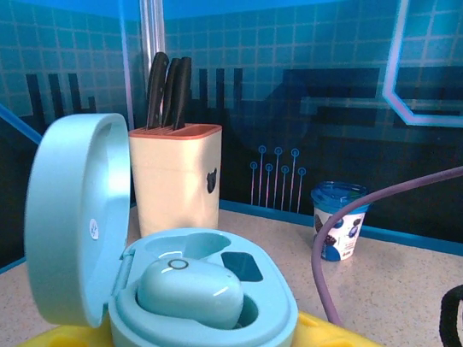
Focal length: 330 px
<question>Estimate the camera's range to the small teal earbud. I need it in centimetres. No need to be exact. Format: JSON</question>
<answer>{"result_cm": 6}</answer>
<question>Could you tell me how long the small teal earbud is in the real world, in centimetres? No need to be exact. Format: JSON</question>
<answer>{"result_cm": 2}</answer>
